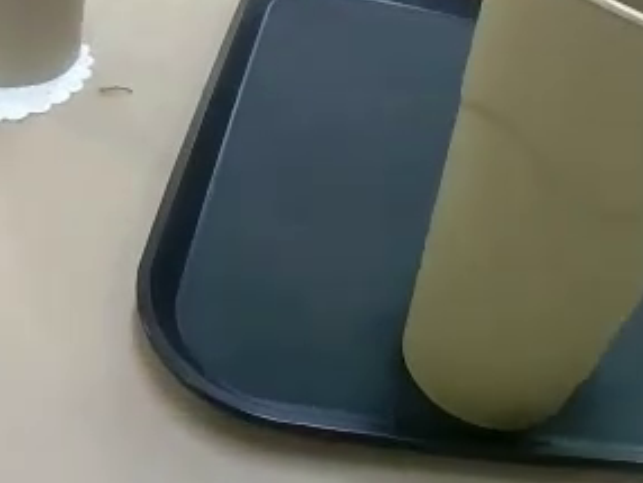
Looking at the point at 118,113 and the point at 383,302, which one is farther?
the point at 118,113

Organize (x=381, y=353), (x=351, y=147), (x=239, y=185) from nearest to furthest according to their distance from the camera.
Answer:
(x=381, y=353)
(x=239, y=185)
(x=351, y=147)

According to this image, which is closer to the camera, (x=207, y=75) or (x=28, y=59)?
(x=28, y=59)

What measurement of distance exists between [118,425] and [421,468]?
9.8cm

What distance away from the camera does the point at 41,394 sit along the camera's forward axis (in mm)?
252

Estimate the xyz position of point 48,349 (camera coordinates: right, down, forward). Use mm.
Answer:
(-94, 36, 267)

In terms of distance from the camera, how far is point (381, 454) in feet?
0.841

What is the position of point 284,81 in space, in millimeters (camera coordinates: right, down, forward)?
(-20, -81, 412)

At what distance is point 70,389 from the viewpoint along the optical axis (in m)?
0.256

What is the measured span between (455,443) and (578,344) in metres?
0.052

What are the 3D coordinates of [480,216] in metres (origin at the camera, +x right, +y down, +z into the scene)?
(0.042, -0.007, 0.214)

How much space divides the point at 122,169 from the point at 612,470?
231mm

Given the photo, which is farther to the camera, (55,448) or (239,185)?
(239,185)

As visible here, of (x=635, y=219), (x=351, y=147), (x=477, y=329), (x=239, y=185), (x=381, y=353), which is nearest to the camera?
(x=635, y=219)

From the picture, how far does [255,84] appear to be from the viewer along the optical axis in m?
0.407

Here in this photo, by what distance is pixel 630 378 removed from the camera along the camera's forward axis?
29.2 centimetres

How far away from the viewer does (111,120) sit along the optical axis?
37.2cm

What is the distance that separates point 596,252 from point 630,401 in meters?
0.112

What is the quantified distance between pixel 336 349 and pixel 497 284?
0.082 metres

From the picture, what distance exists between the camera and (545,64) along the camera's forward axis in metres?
0.173

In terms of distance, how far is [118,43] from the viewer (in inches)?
16.75

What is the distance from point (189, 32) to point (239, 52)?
4.5cm

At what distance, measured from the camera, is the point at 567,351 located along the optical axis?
0.229 meters
